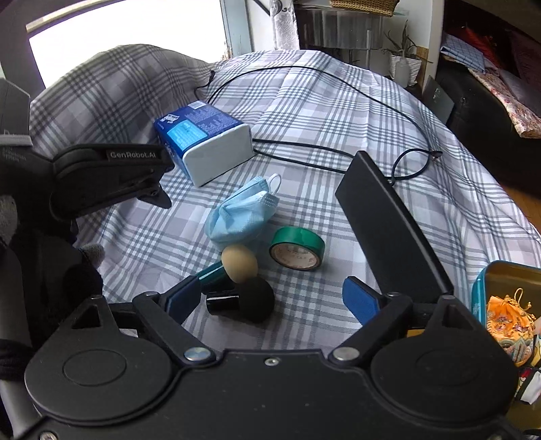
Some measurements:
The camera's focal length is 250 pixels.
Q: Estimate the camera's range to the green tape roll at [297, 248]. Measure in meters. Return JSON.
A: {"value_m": 0.223}
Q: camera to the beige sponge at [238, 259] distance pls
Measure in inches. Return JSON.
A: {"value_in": 8.4}
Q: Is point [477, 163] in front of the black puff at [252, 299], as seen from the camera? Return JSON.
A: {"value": false}
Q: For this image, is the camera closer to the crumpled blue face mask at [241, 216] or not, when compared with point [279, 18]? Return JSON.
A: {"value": true}
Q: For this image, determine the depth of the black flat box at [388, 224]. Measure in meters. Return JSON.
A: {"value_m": 0.203}
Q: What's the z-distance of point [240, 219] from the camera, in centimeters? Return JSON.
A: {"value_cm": 21.1}
